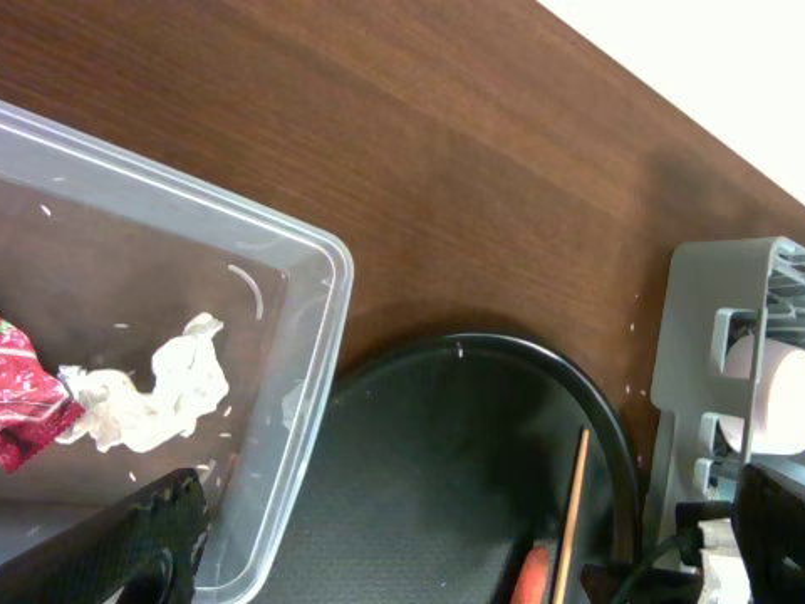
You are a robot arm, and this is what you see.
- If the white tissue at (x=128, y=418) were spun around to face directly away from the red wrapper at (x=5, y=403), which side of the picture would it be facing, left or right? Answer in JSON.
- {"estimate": "right"}
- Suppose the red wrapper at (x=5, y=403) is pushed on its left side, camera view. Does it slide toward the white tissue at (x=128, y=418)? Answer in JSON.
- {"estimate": "yes"}
